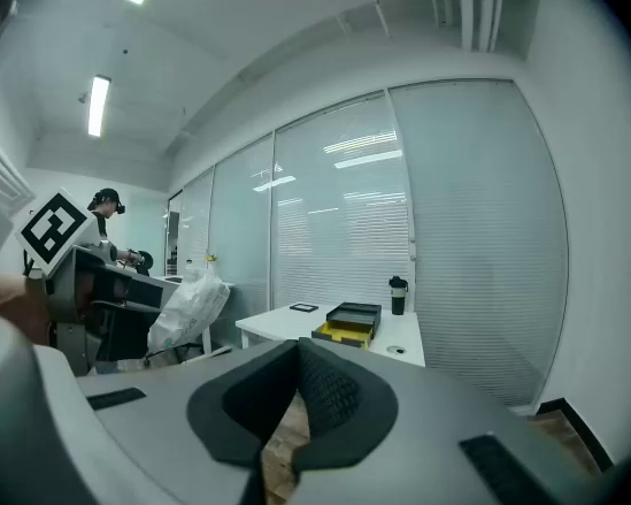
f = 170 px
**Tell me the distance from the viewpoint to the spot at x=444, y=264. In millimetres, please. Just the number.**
872

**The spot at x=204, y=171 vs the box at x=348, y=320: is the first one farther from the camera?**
Yes

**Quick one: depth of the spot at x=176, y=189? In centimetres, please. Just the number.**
263.3

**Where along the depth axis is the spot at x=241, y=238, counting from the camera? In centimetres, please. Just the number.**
162.2

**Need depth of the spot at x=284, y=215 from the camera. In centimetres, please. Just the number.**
140.0

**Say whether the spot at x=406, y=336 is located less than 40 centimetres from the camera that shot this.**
No

